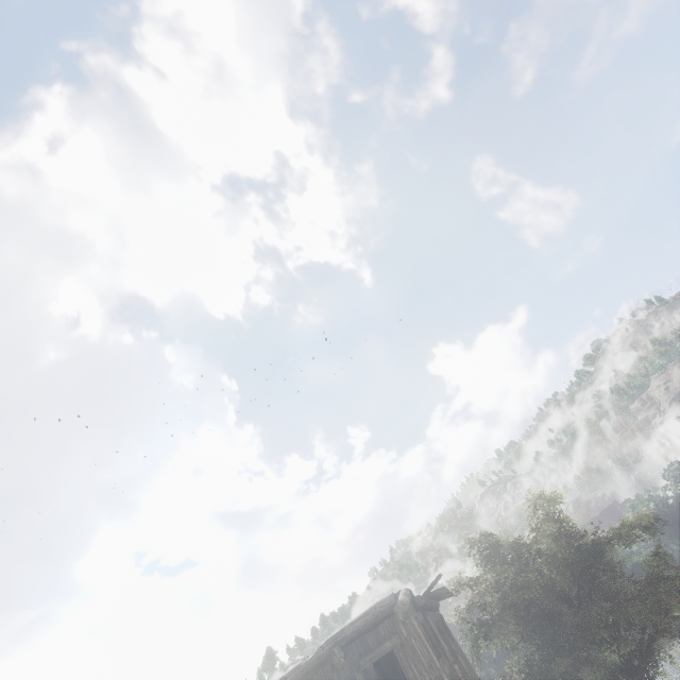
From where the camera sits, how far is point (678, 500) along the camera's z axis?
4741 cm

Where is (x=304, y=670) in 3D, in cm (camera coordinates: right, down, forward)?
(-106, 984, 1011)

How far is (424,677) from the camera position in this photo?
9227 millimetres

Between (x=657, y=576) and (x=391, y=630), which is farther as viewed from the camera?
(x=657, y=576)

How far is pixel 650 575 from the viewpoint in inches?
685

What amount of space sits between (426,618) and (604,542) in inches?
516

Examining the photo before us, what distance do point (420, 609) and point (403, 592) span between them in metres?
1.05

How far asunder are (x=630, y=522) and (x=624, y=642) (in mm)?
6037

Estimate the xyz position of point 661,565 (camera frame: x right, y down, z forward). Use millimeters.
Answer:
(16646, 11694, 17609)

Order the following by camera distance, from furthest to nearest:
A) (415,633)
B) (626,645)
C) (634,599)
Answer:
(634,599) → (626,645) → (415,633)

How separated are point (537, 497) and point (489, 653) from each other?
40.8 m

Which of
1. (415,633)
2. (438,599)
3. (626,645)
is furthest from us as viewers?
(626,645)

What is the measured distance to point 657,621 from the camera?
17016 millimetres

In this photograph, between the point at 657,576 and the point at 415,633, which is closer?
the point at 415,633

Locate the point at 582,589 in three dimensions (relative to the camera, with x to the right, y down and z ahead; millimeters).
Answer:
(13846, 14210, 19391)

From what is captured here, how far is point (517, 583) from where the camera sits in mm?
18953

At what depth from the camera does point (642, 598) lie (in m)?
19.0

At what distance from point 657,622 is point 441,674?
14.7 meters

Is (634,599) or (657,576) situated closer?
(657,576)

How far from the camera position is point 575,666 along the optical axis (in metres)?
17.1

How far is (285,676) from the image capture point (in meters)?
10.3

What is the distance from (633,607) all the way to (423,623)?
45.8ft

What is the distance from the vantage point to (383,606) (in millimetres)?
10430
